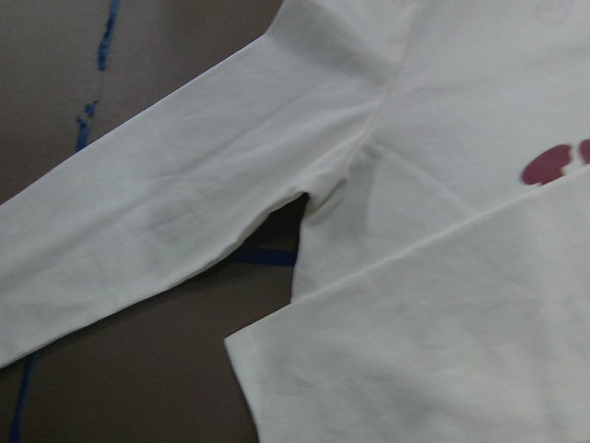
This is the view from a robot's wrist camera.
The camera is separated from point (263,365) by 28.4 cm.
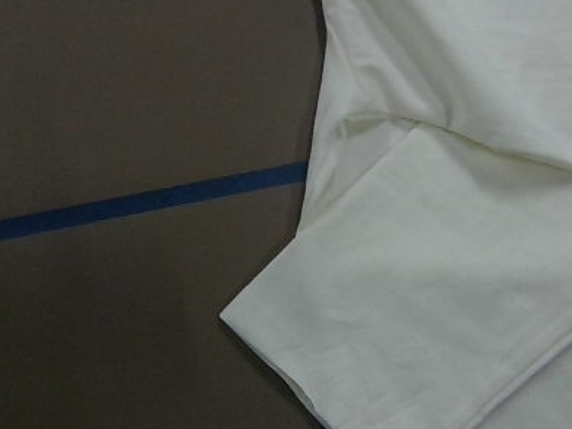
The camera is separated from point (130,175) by 34.0 cm.
